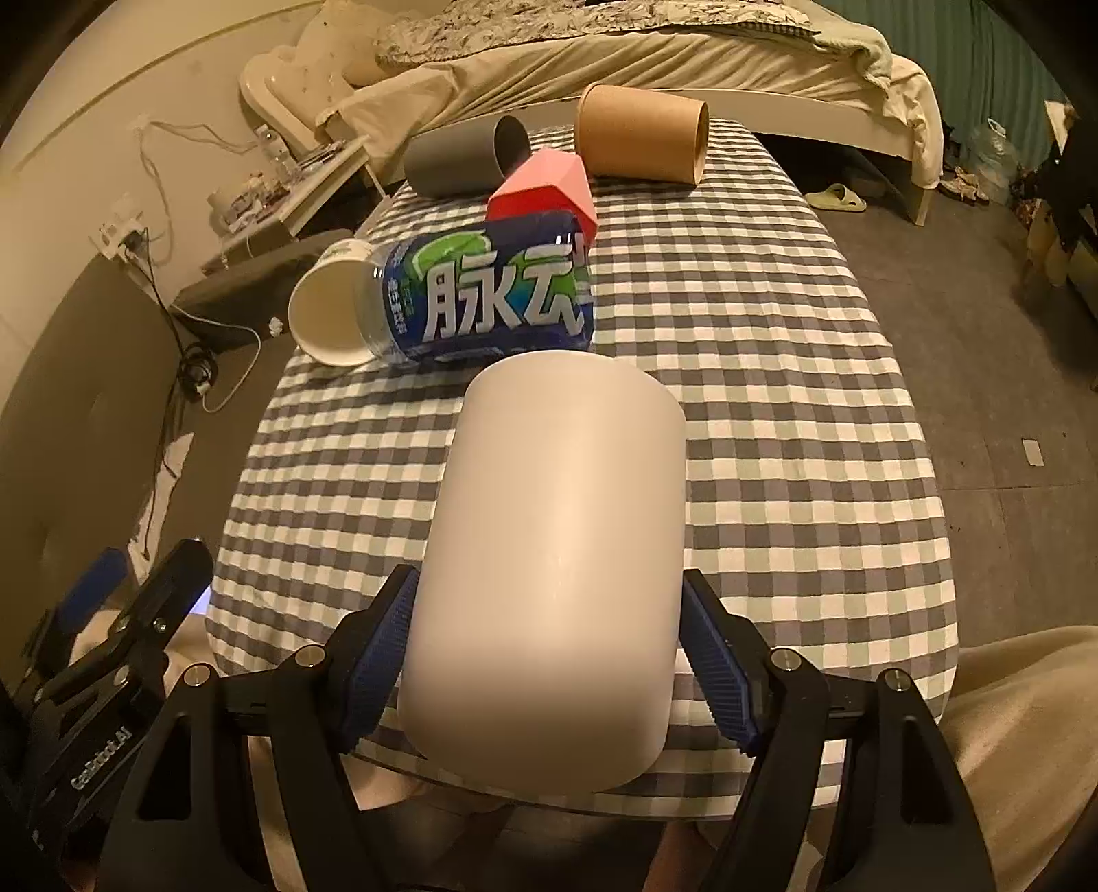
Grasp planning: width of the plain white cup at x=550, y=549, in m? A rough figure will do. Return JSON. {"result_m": 0.06}
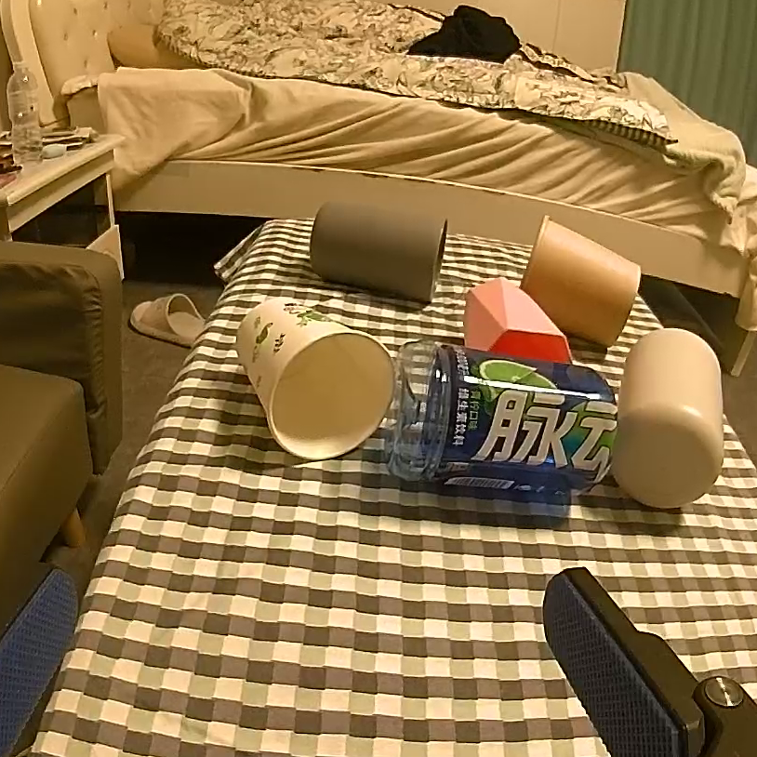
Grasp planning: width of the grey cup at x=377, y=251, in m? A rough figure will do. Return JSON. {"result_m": 0.07}
